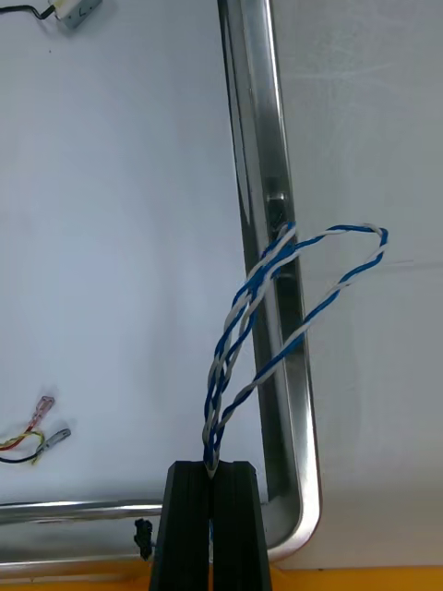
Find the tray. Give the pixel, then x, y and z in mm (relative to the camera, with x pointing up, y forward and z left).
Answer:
(268, 167), at (53, 151, -23)

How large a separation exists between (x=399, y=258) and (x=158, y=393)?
14.7 centimetres

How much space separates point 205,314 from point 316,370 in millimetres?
68

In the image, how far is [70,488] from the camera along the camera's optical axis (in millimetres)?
225

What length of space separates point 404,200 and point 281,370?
102 millimetres

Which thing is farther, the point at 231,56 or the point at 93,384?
the point at 93,384

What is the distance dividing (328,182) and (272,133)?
4.5 centimetres

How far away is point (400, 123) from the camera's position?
169 millimetres

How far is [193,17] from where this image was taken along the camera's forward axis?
0.162m

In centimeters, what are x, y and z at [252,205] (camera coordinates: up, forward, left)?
(4.3, 17.3, -1.8)

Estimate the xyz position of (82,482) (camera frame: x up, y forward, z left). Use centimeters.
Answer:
(-11.6, 22.3, 8.1)

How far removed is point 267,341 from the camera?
188mm

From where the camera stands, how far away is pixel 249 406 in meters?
0.200

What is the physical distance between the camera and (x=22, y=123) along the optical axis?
0.589ft

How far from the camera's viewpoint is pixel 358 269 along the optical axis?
18.4cm

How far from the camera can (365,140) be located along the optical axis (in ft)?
0.564

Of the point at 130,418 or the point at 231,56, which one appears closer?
the point at 231,56
